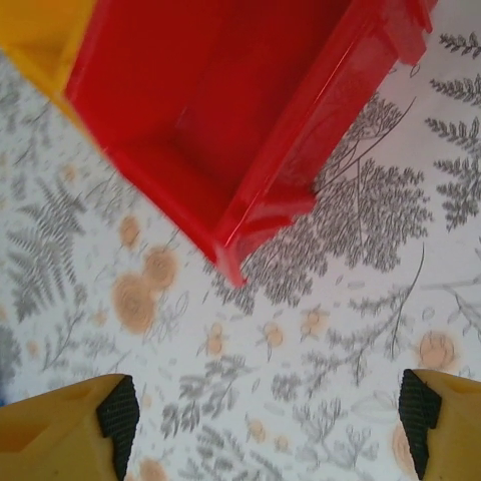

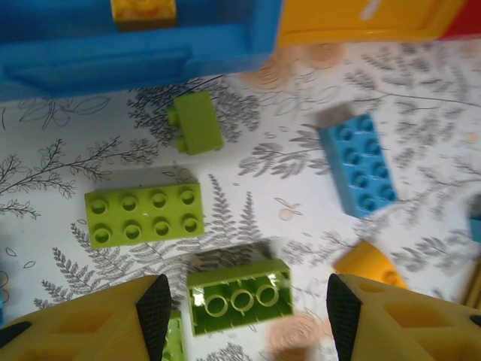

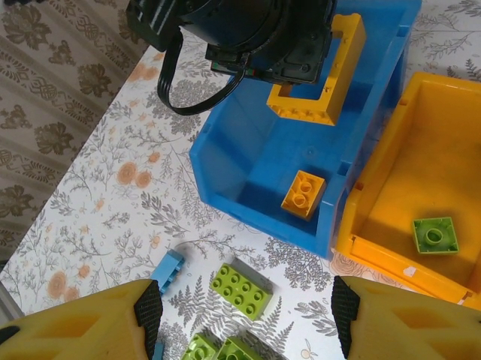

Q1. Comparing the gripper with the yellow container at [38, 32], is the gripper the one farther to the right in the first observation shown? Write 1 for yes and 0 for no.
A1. 1

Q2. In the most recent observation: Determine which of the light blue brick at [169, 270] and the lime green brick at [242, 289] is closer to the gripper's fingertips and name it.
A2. The lime green brick

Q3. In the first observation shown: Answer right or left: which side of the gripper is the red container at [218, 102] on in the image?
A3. Left

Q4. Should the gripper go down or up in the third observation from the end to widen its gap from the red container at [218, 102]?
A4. Down

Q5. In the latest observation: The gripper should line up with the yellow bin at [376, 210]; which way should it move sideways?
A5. Right

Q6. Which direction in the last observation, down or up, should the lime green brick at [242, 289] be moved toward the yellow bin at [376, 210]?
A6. Up

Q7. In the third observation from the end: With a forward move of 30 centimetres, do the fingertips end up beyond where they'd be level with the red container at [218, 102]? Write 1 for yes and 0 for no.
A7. 1

